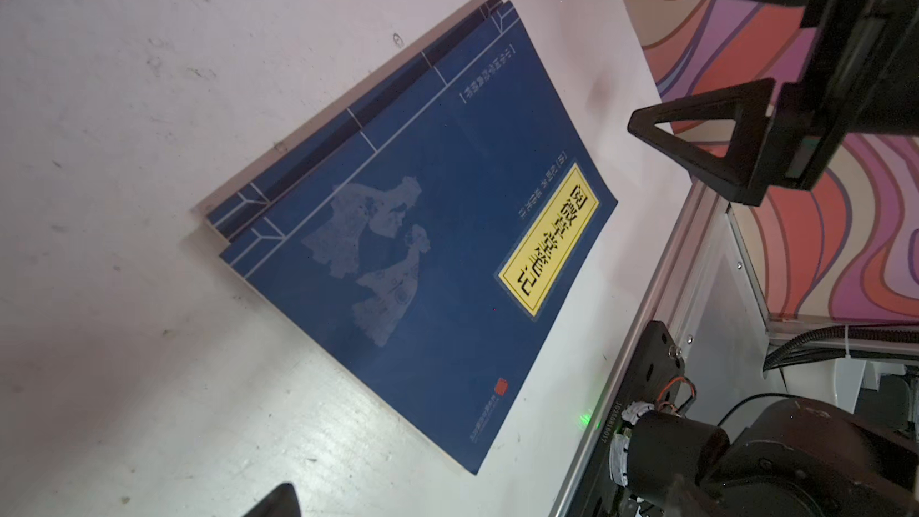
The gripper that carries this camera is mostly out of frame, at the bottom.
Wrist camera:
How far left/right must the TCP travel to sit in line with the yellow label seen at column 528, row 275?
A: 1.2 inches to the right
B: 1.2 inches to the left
A
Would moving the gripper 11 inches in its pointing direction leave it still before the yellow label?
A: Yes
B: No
B
